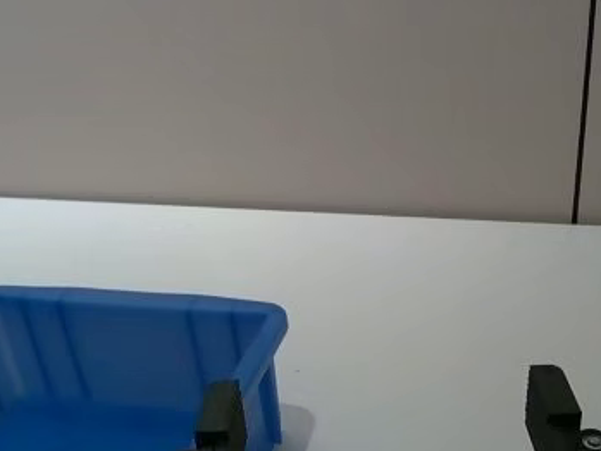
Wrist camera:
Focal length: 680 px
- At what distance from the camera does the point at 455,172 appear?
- 0.557 m.
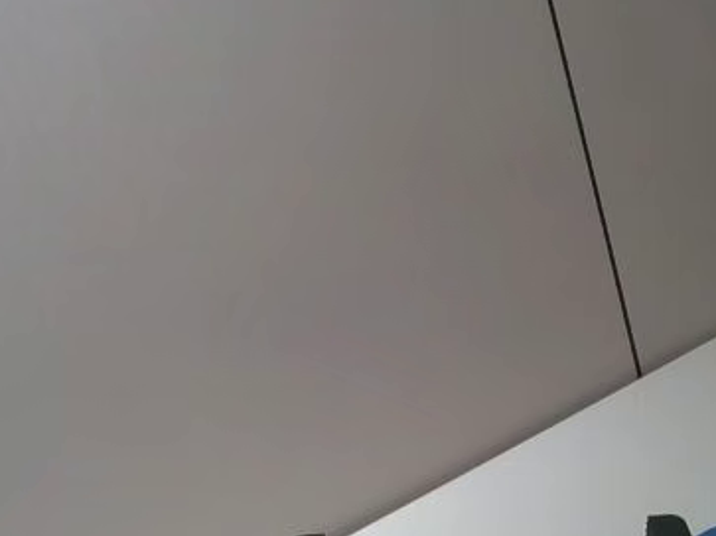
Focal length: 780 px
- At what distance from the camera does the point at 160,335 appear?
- 0.491 m.
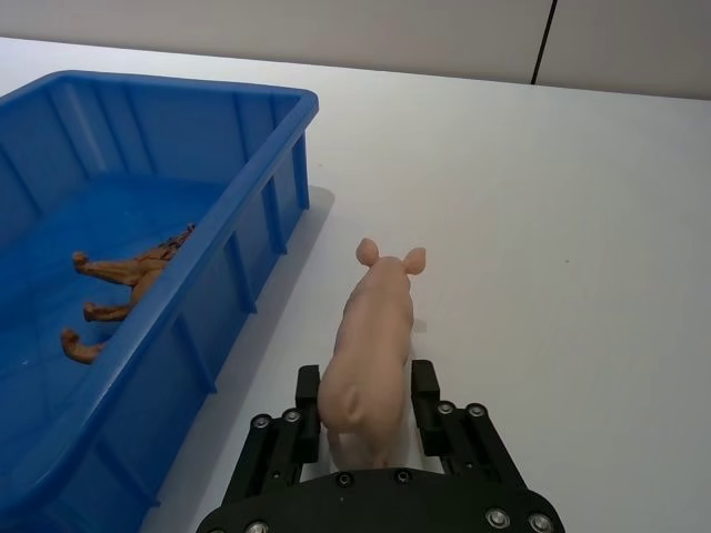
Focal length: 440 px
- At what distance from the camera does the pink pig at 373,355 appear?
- 0.156 m.
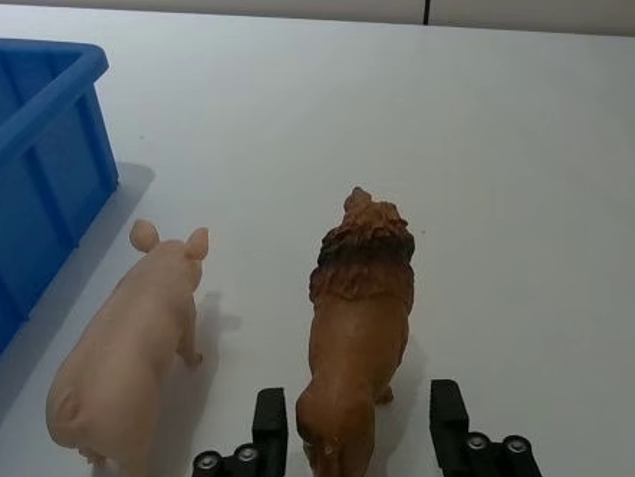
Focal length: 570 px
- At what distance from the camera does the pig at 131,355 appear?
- 0.163 m.
